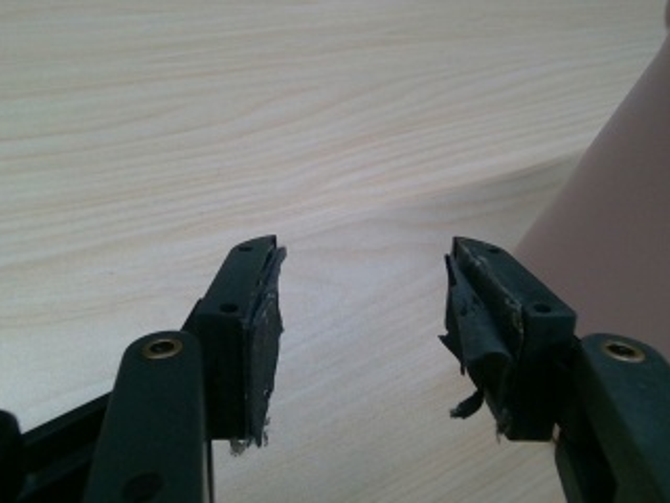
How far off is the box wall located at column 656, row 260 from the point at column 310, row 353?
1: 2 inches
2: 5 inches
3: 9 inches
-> 2
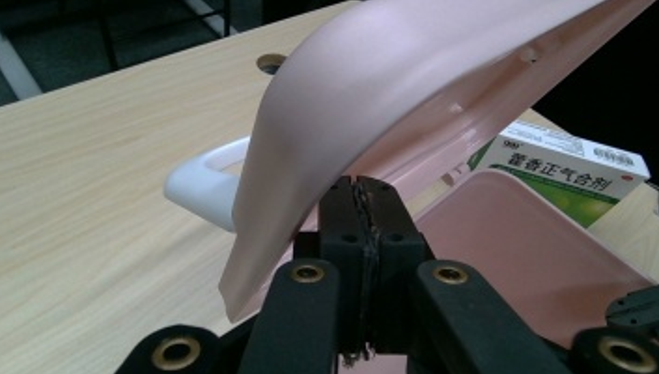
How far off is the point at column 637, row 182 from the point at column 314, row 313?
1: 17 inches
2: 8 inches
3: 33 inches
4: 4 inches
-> 1
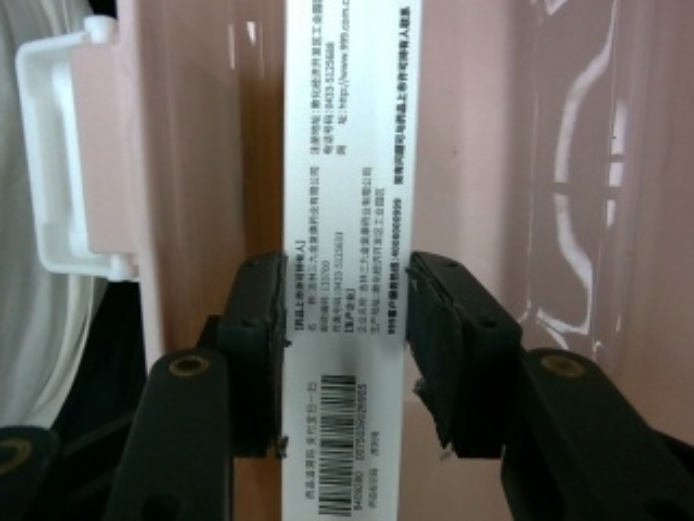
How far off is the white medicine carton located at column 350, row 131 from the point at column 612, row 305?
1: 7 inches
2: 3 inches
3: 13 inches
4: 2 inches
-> 1
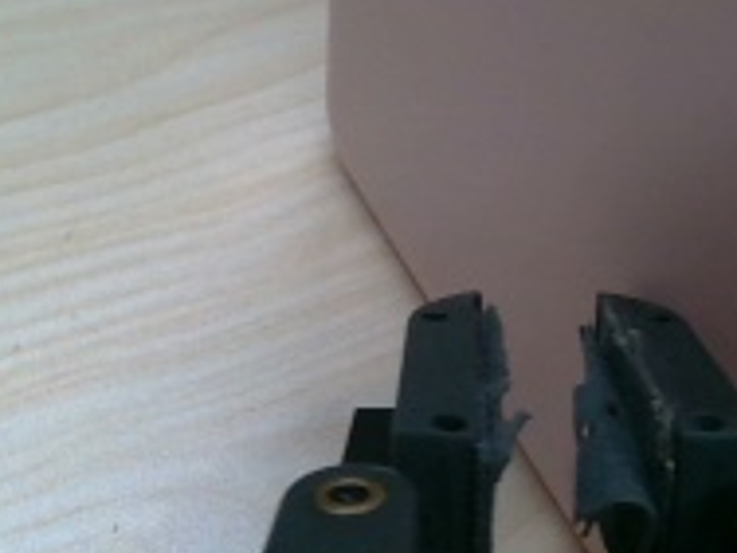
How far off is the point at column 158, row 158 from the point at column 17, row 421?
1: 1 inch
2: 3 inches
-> 2
